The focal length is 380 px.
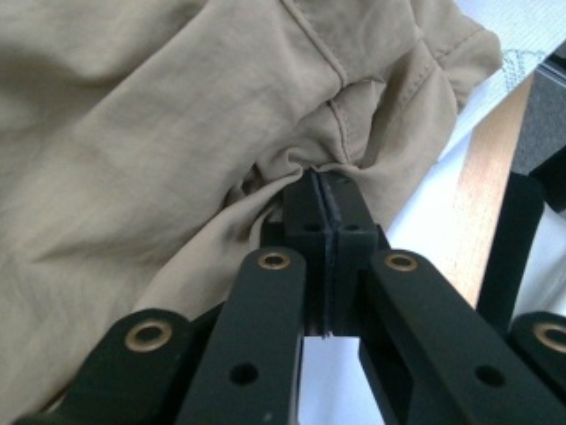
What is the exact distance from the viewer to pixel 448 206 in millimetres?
152

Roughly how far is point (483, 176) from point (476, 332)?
12.9cm

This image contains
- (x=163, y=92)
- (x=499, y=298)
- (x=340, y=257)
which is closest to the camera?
(x=340, y=257)

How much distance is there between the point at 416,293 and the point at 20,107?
0.391 ft

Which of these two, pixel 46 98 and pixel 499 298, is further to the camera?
pixel 499 298

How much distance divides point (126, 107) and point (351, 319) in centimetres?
8.3

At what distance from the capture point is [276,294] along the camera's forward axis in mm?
64

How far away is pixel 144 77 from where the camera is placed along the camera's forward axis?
105 mm

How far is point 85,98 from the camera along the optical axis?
11.7 cm

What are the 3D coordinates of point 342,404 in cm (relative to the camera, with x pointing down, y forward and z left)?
(5.9, 11.7, -1.8)

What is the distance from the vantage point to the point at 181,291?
4.15 inches

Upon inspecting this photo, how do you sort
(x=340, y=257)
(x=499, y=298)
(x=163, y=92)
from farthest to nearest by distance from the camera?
1. (x=499, y=298)
2. (x=163, y=92)
3. (x=340, y=257)

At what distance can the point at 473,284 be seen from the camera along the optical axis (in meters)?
0.151

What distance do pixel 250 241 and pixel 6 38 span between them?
88 mm

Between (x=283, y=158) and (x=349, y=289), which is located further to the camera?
(x=283, y=158)

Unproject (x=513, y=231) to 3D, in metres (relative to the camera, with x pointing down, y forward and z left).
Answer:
(0.012, 0.247, -0.151)

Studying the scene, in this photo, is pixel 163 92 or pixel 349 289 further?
pixel 163 92

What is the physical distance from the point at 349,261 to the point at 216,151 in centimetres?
5.6

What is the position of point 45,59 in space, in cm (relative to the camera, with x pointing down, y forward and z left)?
(-4.4, 10.9, 6.8)

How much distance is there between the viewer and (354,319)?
0.083 metres

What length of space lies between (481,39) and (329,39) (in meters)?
0.060

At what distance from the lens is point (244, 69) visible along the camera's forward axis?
105 mm

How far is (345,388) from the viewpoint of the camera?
0.393ft
